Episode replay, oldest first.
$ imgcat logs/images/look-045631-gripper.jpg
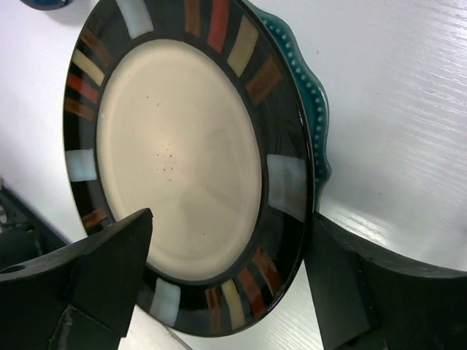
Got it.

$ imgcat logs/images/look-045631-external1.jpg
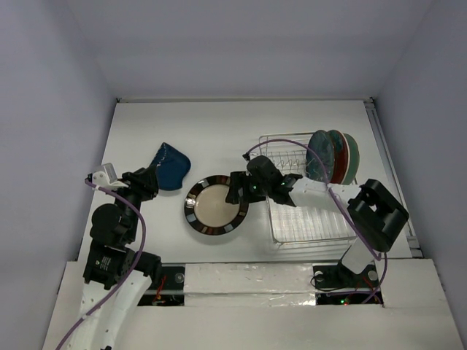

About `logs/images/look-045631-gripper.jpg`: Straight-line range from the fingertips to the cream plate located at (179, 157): 2 inches.
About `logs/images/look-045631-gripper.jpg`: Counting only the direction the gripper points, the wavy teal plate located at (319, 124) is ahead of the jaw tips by 1 inch.
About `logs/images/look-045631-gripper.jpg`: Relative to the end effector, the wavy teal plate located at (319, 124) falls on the right.
